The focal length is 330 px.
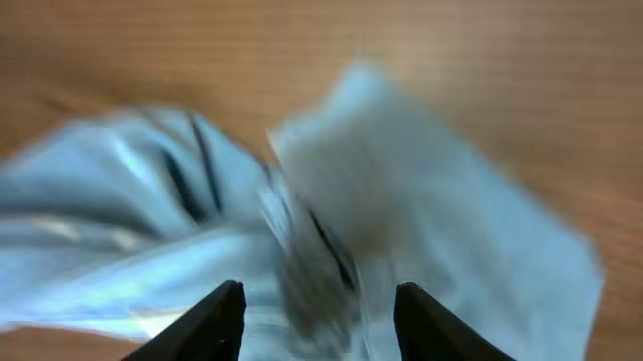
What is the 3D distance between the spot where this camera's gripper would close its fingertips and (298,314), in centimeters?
11.1

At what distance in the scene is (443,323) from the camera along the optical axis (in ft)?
0.217

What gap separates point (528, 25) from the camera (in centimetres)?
16.2

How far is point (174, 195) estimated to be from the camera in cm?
19.8

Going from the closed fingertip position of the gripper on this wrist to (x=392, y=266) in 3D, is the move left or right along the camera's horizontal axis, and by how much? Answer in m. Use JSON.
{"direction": "right", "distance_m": 0.042}

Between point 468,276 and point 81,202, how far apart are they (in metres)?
0.245

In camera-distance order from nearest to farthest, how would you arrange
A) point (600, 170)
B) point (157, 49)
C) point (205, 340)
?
point (205, 340)
point (600, 170)
point (157, 49)

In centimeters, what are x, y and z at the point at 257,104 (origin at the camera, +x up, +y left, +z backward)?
(4.4, 3.6, -19.3)

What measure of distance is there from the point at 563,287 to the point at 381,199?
10.9cm

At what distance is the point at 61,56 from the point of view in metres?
0.212

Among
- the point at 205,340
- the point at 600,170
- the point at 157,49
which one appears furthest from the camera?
the point at 157,49

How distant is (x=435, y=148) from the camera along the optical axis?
0.583ft

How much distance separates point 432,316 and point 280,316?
14.6 cm

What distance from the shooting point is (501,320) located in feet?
0.596

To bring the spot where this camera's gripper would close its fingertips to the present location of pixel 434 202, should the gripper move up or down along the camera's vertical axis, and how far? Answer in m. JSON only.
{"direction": "up", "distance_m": 0.022}

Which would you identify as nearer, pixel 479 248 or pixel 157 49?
pixel 479 248

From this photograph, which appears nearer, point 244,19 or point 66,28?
point 244,19

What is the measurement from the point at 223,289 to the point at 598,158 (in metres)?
0.191

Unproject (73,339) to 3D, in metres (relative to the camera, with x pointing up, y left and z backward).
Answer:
(-0.121, 0.184, -0.243)

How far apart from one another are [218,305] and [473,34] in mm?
174

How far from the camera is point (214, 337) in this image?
0.238ft

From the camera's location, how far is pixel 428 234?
182 mm

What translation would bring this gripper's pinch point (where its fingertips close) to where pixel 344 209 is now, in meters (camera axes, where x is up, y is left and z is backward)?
(0.018, -0.015, -0.093)

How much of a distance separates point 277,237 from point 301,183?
3.5 cm

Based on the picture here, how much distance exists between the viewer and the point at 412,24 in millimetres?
172

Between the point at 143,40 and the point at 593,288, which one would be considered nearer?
the point at 593,288

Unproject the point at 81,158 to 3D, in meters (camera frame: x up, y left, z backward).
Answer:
(0.013, 0.154, -0.209)
